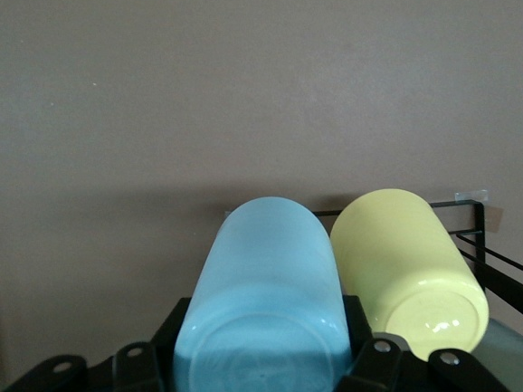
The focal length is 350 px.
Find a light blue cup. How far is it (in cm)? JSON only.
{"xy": [264, 329], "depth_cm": 11.1}
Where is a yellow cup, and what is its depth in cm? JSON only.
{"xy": [399, 260], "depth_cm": 17.0}
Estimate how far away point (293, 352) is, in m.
0.111
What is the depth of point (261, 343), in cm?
11.1
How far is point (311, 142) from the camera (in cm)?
31.4
